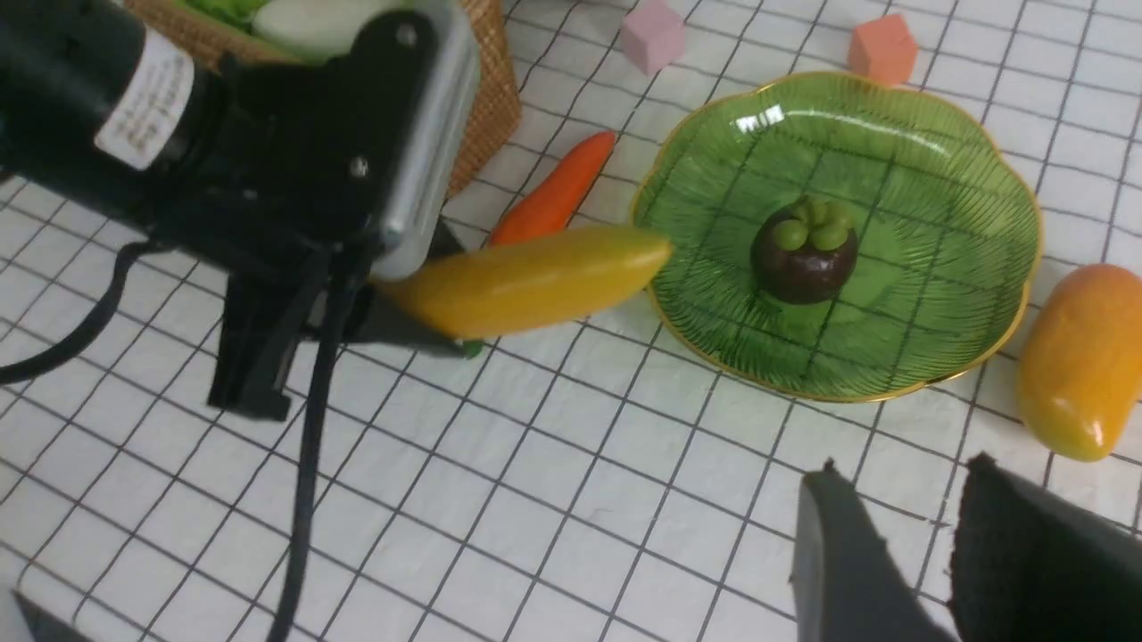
the plate at (831, 136) real width - 244 millimetres
3D dist the plate at (831, 136) to the mango at (1080, 366) - 234 millimetres
closer one (the carrot at (541, 215), the mango at (1080, 366)) - The mango
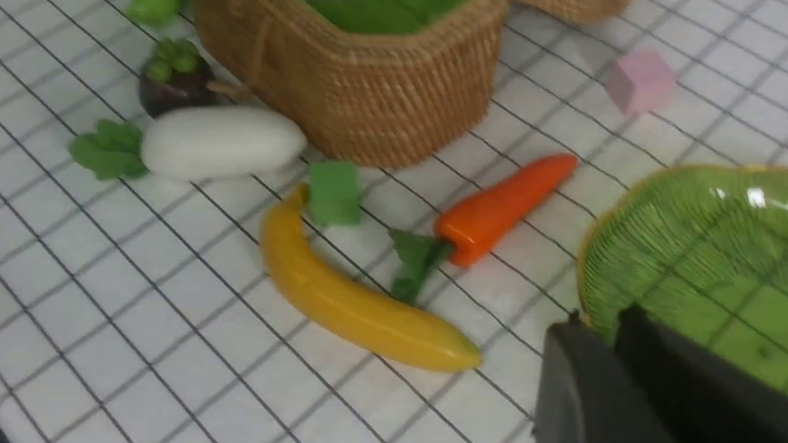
the white vegetable at (206, 141) real width - 55 millimetres
3D dist the basket at (384, 94) to the white vegetable at (206, 141) - 140 millimetres
